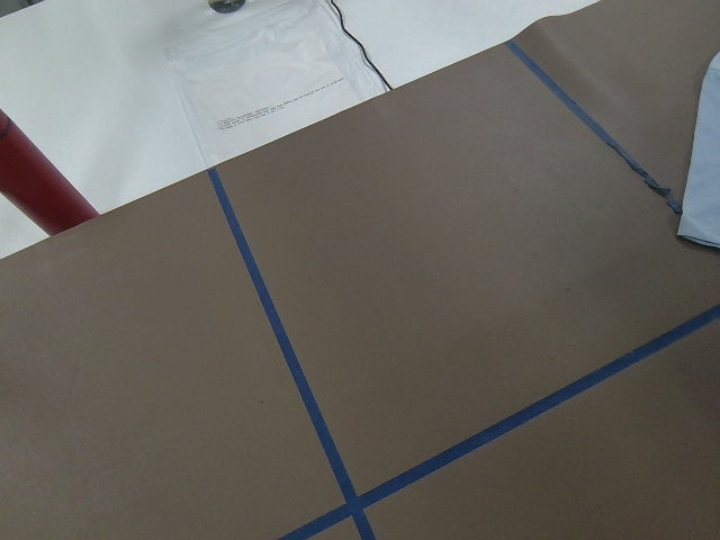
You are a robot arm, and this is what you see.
For this image, determine the depth of the point at (x=350, y=352). Answer: Maybe 480mm.
If I'm looking through this camera, how far away is the point at (x=71, y=27)? Answer: 958mm or so.
Which object has the greater depth, the point at (x=231, y=207) or the point at (x=8, y=45)? Answer: I'd go with the point at (x=8, y=45).
What distance separates the point at (x=8, y=45) from the point at (x=71, y=27)? Answer: The distance is about 120mm.
Has the point at (x=516, y=375) got more than 320mm of space between it and the camera? (Y/N) Answer: Y
Give the 3D distance separating the point at (x=516, y=375) and the point at (x=277, y=191). Answer: 316mm
Which is further off, the point at (x=277, y=191) or the point at (x=684, y=345)? Answer: The point at (x=277, y=191), I'd say.
